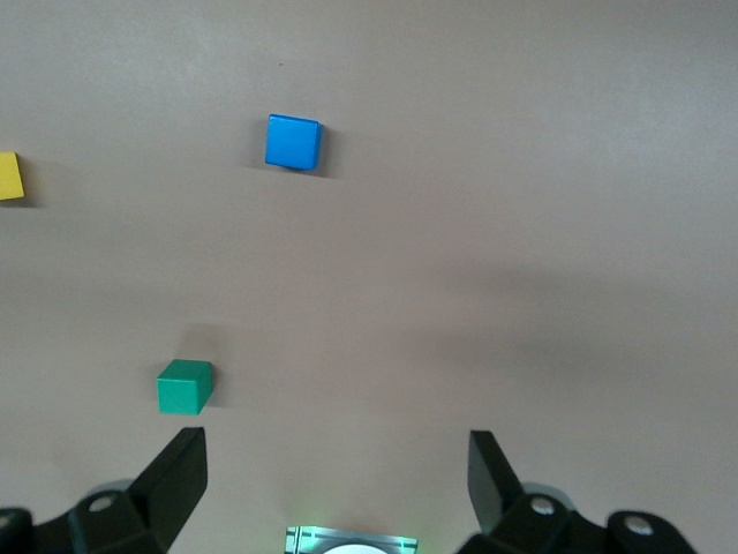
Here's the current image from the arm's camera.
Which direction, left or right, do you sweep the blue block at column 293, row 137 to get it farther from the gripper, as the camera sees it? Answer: Left
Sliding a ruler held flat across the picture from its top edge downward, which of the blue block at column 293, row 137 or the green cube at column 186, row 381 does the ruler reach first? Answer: The blue block
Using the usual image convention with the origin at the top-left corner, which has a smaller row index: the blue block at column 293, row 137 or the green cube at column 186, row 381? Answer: The blue block
